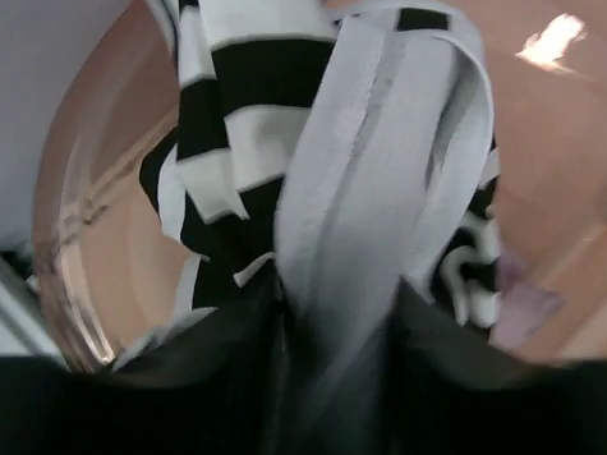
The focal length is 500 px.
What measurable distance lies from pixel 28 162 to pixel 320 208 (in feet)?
1.076

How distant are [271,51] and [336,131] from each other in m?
0.041

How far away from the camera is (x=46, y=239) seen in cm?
29.2

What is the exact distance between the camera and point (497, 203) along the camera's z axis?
0.387 meters

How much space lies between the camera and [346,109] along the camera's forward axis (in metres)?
0.111

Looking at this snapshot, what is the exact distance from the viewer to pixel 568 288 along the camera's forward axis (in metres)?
0.341

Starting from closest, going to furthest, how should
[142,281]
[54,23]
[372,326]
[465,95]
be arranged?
[372,326], [465,95], [54,23], [142,281]

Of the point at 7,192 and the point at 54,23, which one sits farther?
the point at 7,192

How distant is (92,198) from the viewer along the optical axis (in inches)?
12.32

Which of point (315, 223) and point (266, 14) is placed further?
point (266, 14)

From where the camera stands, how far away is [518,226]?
383 millimetres

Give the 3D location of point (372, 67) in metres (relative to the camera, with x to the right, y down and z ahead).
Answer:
(0.016, -0.038, 0.115)

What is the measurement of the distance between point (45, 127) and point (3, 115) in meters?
0.037

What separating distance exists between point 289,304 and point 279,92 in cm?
5.9

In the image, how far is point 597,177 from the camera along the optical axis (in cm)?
37.9

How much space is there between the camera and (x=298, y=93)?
135 mm

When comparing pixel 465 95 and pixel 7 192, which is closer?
pixel 465 95

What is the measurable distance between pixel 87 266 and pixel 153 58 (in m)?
0.133

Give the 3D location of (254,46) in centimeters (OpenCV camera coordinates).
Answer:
(-1.3, -5.0, 13.6)

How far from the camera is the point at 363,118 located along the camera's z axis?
0.363 feet

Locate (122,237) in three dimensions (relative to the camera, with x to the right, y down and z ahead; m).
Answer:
(-0.123, 0.006, 0.349)

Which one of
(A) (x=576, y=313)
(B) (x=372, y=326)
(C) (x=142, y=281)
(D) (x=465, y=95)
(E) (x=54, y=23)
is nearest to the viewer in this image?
(B) (x=372, y=326)

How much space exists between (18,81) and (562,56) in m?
0.370
